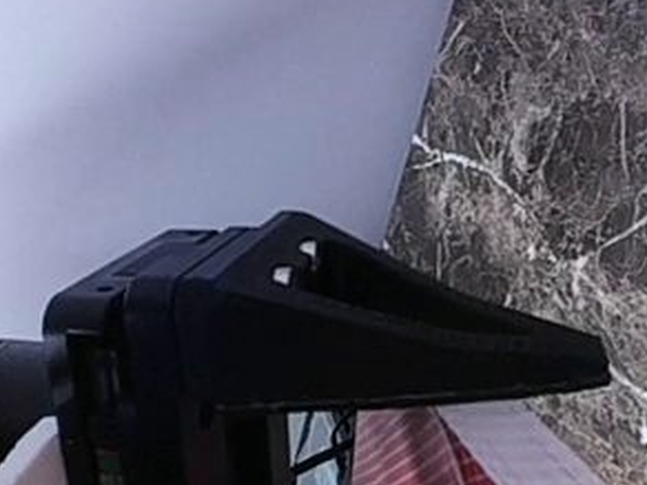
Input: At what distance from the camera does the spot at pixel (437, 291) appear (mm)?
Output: ~157 mm
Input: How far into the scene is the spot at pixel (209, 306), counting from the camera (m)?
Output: ~0.121 m
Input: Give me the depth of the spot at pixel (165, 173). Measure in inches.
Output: ~21.9 in
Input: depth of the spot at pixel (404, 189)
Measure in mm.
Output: ~547 mm
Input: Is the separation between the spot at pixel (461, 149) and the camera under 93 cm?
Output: yes
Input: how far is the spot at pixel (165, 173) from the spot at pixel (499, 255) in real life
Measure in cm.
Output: ~26.6 cm
